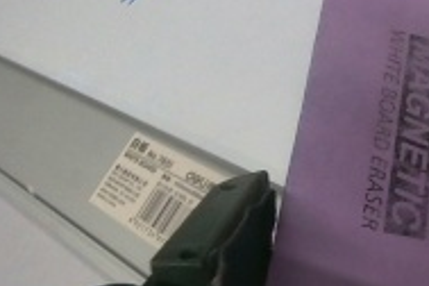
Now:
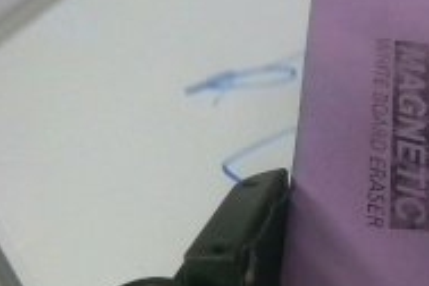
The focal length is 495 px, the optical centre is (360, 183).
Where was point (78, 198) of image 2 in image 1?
[33, 9]
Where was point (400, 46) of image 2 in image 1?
moved
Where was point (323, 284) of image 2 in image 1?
moved
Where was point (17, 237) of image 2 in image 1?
[1, 46]
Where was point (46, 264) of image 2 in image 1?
[22, 47]
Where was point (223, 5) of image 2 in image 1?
out of view
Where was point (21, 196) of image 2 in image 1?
out of view
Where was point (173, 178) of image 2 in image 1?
out of view
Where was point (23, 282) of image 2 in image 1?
[11, 62]
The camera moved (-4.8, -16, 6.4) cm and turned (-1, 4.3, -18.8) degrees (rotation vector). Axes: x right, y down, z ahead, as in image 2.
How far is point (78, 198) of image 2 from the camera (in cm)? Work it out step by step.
Match in image 1: (33, 9)
Lens distortion: small
Without the rotation = (33, 9) rotated by (1, -4.3, 18.8) degrees = (56, -118)
Shift in y = -118 - 198 = -316 px
Pixels from centre = -118 - 183 = -301 px
Depth = (focal length * move down - pixels from centre * move ahead) / shift = (495 * (-16) - (-301) * 6.4) / (-316) = (-7920 - (-1926.4)) / (-316) = -5993.6 / (-316) = 19.0 cm
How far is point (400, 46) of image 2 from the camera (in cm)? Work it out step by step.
Match in image 1: it moved, so can't triangulate
Estimated depth ~ 10.9 cm
